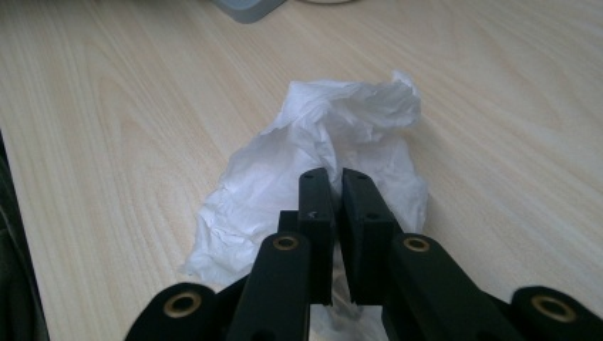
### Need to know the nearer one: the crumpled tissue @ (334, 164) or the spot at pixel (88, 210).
The crumpled tissue @ (334, 164)

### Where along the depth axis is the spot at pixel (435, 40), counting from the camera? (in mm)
Approx. 166 mm

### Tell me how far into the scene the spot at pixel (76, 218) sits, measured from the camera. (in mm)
Approx. 156 mm

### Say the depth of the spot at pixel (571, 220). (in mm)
Approx. 120 mm

